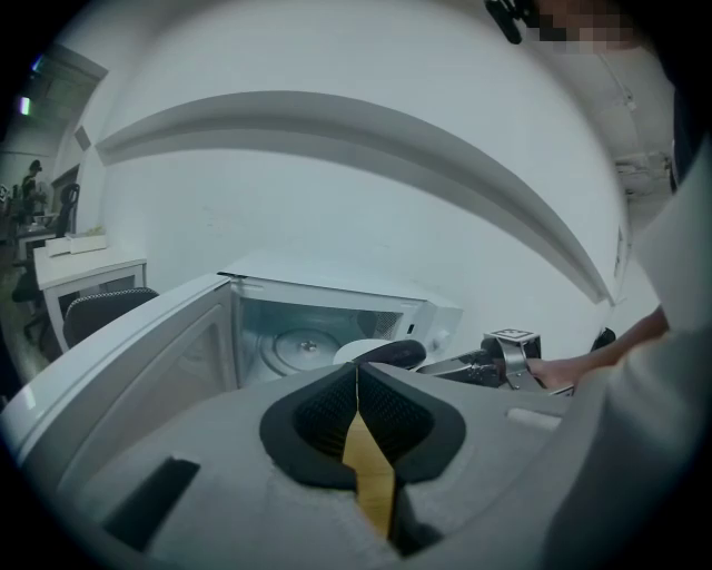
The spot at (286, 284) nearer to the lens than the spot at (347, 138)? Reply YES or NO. YES
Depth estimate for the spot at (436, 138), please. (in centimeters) 41.8 centimetres
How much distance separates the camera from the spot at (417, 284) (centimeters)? 63.6 centimetres
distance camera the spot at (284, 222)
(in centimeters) 55.7 centimetres
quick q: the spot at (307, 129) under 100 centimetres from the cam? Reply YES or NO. YES
